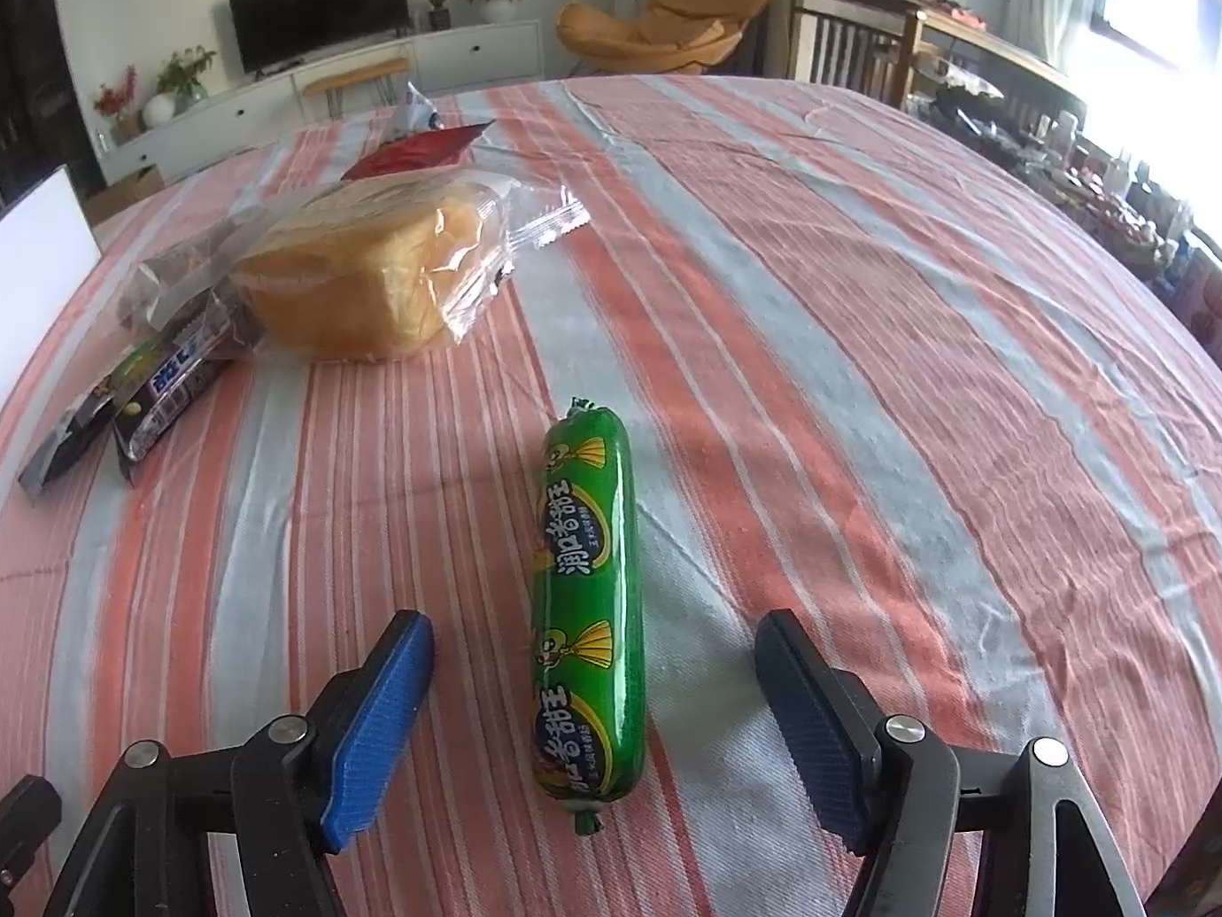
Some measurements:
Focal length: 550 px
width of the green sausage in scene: 2.2 centimetres
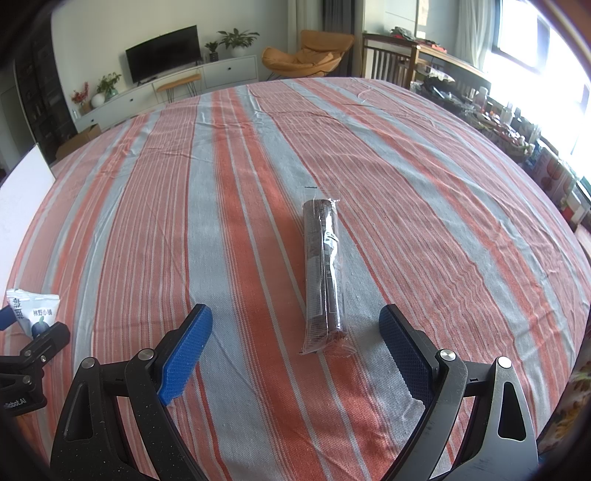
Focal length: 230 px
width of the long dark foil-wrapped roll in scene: 1.8 centimetres
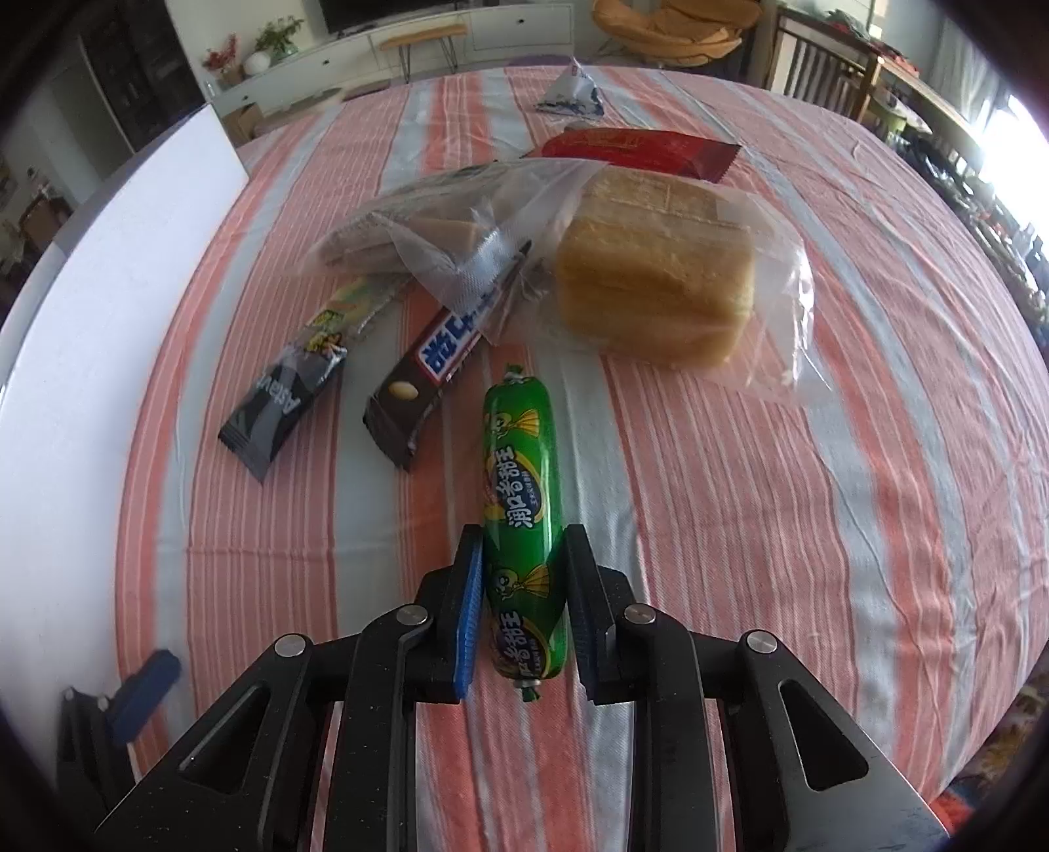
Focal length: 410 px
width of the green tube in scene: 2.1 centimetres
